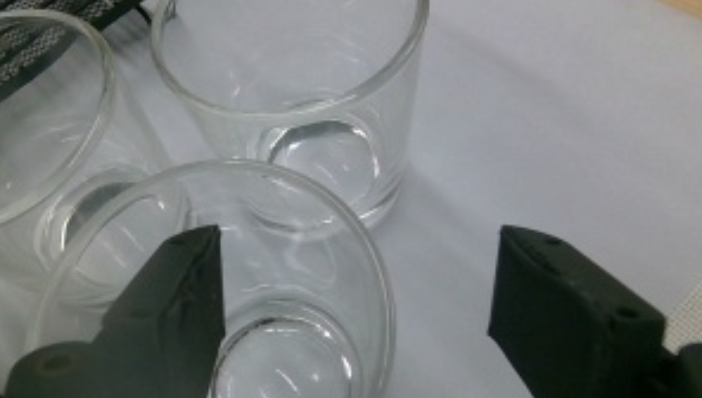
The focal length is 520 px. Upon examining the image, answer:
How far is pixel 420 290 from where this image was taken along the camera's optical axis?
0.183 m

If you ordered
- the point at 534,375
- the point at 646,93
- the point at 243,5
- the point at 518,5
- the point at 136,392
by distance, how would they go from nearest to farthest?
the point at 136,392, the point at 534,375, the point at 243,5, the point at 646,93, the point at 518,5

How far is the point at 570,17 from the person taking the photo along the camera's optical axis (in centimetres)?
24.1

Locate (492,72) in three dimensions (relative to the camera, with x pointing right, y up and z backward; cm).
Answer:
(6.0, 5.4, -23.0)

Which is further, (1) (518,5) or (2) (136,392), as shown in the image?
(1) (518,5)

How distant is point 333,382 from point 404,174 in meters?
0.084

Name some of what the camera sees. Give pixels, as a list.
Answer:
- glass [288, 351]

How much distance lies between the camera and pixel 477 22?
0.802 ft

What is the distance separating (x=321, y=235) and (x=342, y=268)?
0.015m

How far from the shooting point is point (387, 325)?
0.577 feet

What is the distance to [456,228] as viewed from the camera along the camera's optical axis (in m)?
0.194

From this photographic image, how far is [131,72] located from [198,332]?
20.1cm

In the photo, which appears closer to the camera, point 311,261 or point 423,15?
point 423,15

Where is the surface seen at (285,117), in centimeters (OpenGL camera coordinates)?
(-1.6, 1.9, -12.3)

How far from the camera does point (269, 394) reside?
16.8 centimetres

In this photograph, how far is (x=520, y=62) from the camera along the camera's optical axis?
0.757 feet

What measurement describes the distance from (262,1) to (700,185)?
16.9cm

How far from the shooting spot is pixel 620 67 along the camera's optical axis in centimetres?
22.6
